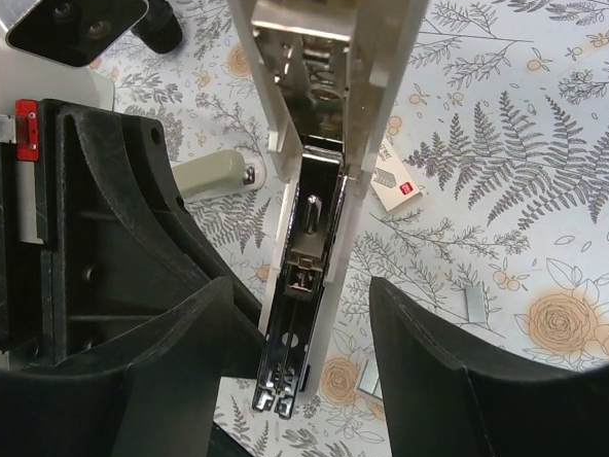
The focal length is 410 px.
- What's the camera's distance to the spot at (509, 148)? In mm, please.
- 301 millimetres
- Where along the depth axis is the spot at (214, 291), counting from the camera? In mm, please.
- 125 millimetres
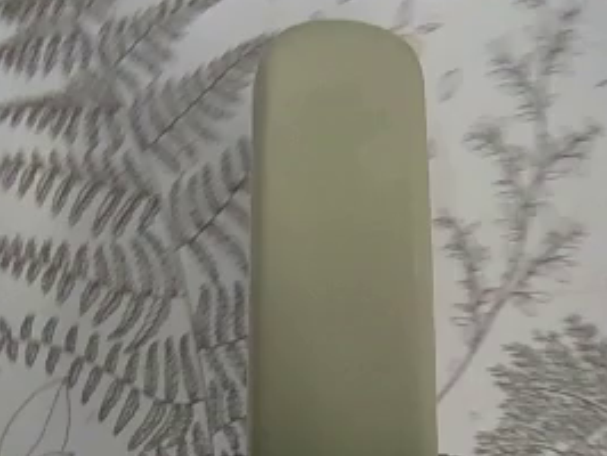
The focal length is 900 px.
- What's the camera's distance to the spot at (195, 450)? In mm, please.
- 208 millimetres
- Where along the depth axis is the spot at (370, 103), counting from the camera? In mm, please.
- 143 millimetres
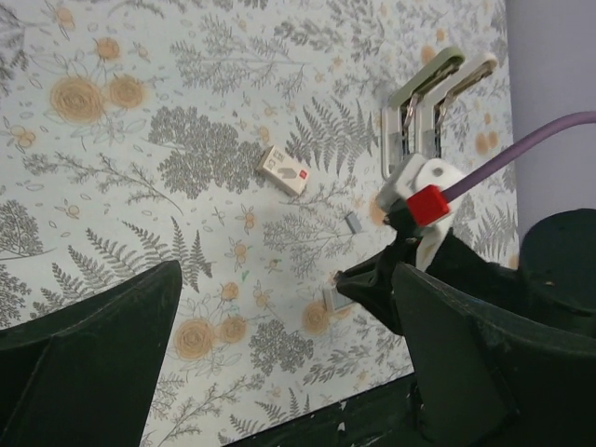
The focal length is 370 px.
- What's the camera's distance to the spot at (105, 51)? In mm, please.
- 319 millimetres
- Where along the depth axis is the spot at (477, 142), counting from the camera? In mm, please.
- 627 millimetres
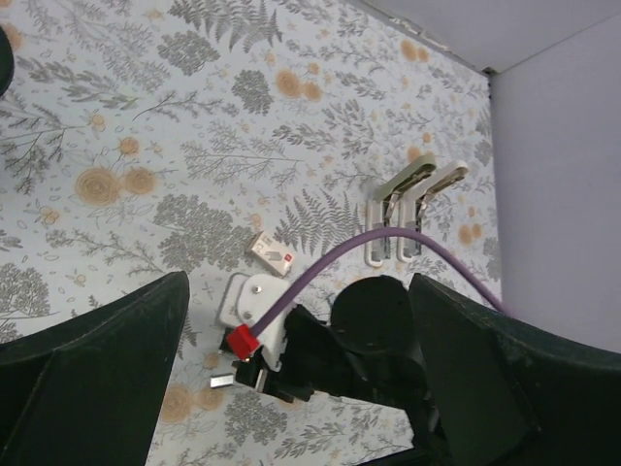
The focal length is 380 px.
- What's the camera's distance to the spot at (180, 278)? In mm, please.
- 142 millimetres
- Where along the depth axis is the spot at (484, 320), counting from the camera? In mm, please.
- 94 millimetres
